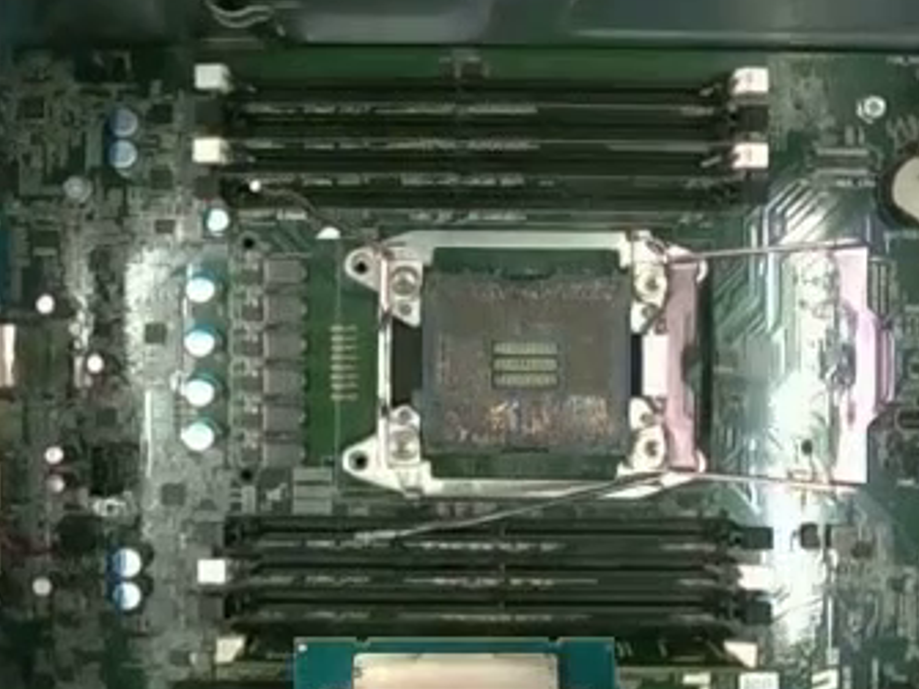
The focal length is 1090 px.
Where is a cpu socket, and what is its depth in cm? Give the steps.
Location: (533, 349)
Endpoints: (379, 363), (689, 363)
Size in pixels = 689 - 379 = 310 px
Actual size ~ 8.7 cm
Depth = focal length * actual size / size in pixels = 1090 * 8.7 / 310 = 30.6 cm
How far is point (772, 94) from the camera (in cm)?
31.3
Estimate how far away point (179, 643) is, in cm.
31.3
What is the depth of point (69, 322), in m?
0.314
